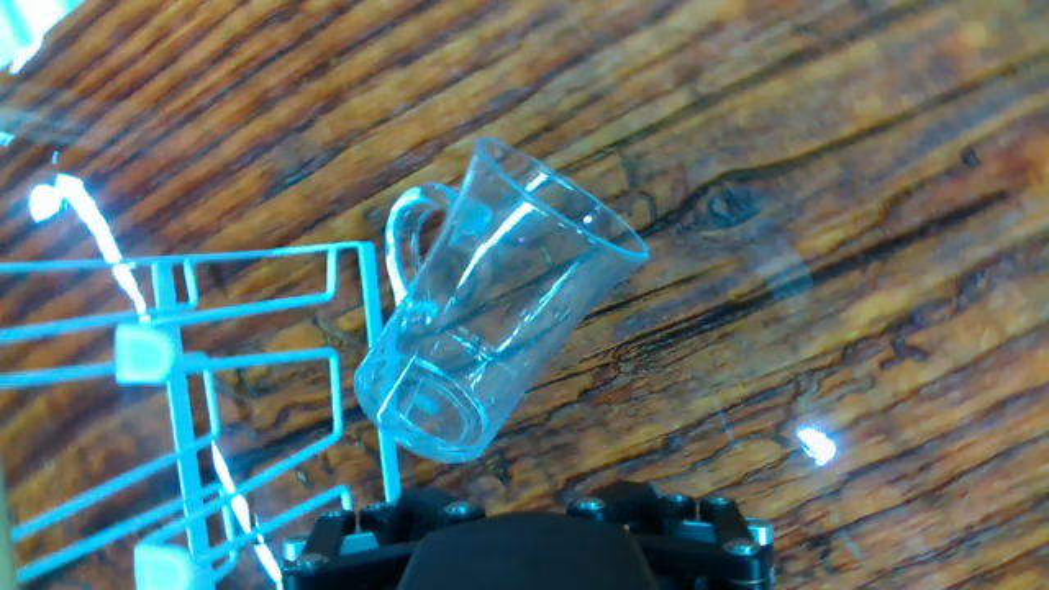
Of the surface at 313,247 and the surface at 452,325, the surface at 452,325 is higher.
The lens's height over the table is 0.349m.
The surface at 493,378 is 0.042m above the table.
